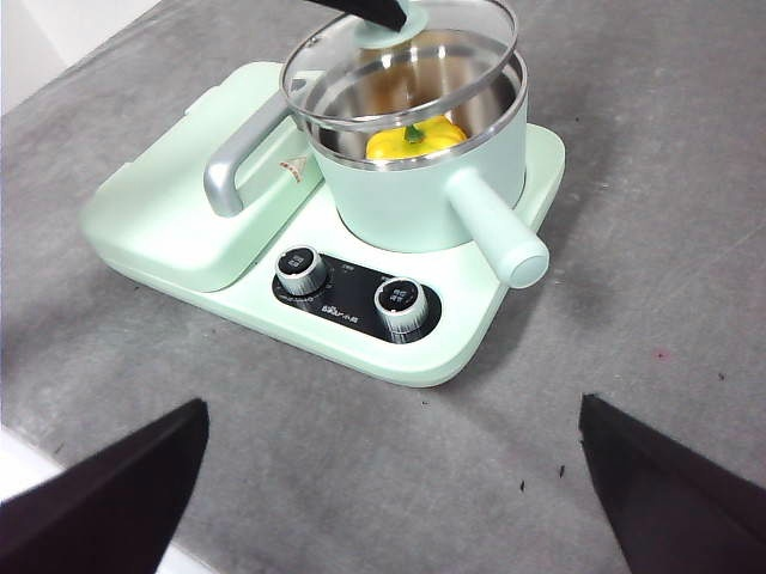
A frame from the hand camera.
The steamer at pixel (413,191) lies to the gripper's right.
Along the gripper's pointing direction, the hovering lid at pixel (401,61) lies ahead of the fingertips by 27 centimeters.
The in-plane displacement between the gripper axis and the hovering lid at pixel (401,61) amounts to 1 centimeter right and 8 centimeters up.
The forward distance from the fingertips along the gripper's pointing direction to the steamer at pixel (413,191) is 24 centimeters.
